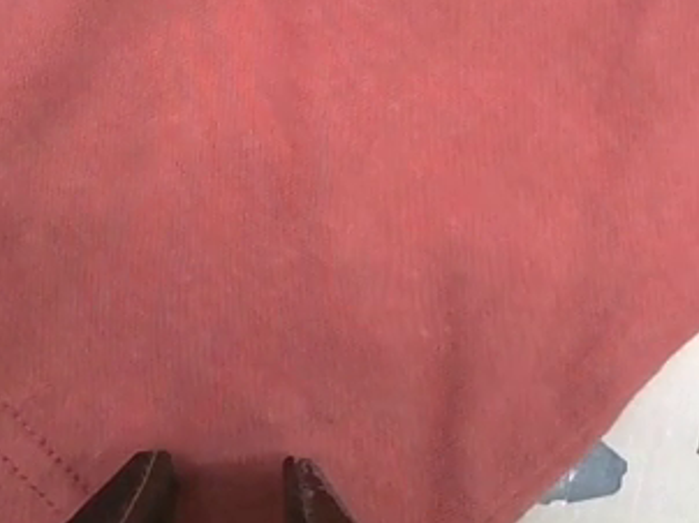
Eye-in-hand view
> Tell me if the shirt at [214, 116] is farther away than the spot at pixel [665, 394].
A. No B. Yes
A.
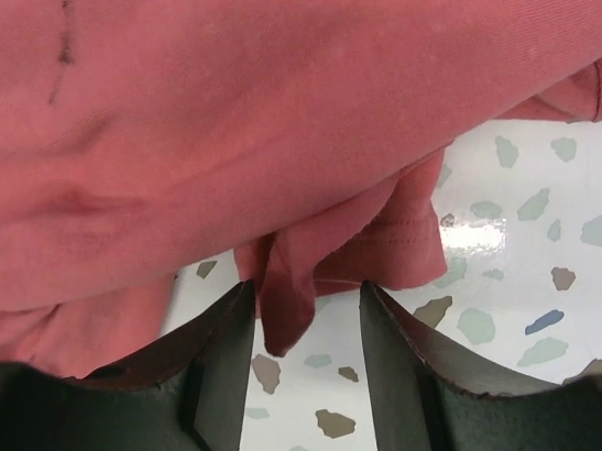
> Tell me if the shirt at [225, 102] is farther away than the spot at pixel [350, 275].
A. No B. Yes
A.
